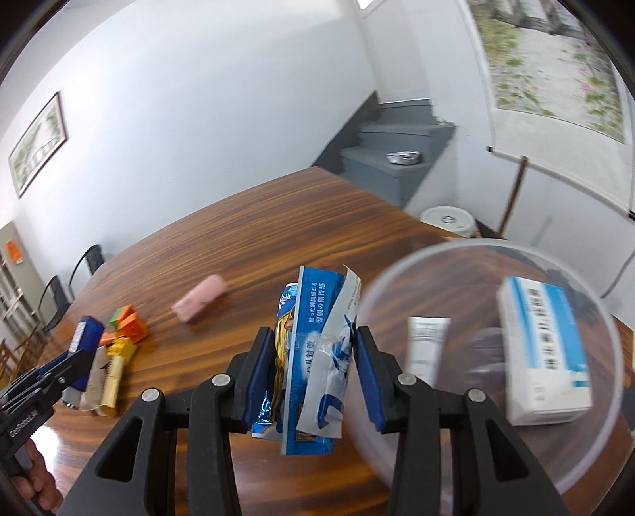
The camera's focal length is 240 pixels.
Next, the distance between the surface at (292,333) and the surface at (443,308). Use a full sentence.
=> Measured point to point, the surface at (292,333) and the surface at (443,308) are 150 millimeters apart.
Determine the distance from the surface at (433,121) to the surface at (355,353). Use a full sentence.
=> Taking depth into account, the surface at (433,121) and the surface at (355,353) are 1610 millimeters apart.
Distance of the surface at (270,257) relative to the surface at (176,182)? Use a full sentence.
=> Measured in 3D, the distance from the surface at (176,182) to the surface at (270,257) is 1835 millimeters.
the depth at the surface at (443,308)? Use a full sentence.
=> From where the picture was taken, the surface at (443,308) is about 190 millimeters away.
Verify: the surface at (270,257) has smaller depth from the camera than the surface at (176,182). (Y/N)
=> Y.
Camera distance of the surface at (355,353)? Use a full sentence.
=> The distance between the lens and the surface at (355,353) is 109 millimeters.
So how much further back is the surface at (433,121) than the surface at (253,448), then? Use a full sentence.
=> The surface at (433,121) is more remote from the camera than the surface at (253,448) by 1029 millimeters.
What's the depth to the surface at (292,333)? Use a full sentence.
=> Measured from the camera, the surface at (292,333) is 104 millimeters away.
